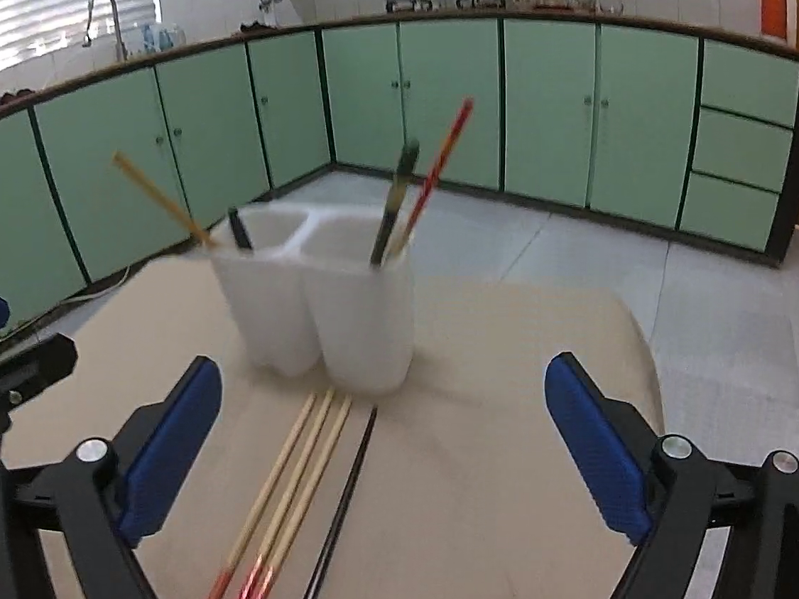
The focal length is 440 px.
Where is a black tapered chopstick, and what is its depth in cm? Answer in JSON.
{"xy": [329, 543], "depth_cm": 21.2}
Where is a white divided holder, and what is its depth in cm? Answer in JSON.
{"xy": [262, 283], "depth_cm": 29.6}
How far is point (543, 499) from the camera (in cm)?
22.5
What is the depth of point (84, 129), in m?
1.21
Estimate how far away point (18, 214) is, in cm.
108.6
